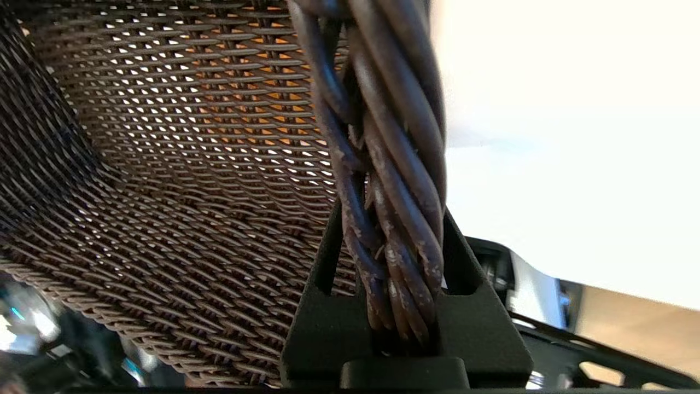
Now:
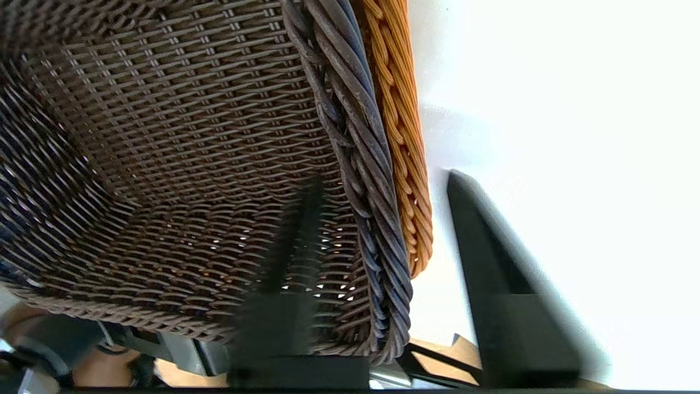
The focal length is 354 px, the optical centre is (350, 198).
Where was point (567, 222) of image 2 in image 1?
[620, 145]
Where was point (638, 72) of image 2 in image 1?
out of view
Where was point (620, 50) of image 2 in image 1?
out of view
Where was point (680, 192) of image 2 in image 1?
out of view
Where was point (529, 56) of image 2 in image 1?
out of view
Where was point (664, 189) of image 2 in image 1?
out of view
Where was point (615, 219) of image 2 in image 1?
[672, 135]
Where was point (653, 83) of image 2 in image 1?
out of view
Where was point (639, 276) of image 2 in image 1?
out of view
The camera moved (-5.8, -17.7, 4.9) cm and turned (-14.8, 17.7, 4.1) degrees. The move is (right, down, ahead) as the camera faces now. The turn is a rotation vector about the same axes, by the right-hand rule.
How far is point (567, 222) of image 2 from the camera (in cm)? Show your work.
Match in image 1: (620, 145)
Lens distortion: small
Corrected for the turn = (620, 145) rotated by (14.8, -17.7, -4.1) degrees = (482, 48)
Disparity in y = 48 - 222 = -174 px
Pixels from centre = 48 - 198 = -150 px
Depth = (focal length * move down - pixels from centre * move ahead) / disparity = (354 * (-17.7) - (-150) * 4.9) / (-174) = (-6265.8 - (-735)) / (-174) = -5530.8 / (-174) = 31.8 cm
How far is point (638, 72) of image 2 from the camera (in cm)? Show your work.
Match in image 1: out of view, so can't triangulate
Estimated depth: about 25.2 cm
